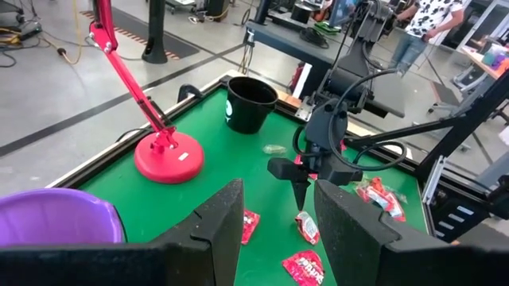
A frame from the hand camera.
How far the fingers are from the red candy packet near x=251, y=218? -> 430 mm.
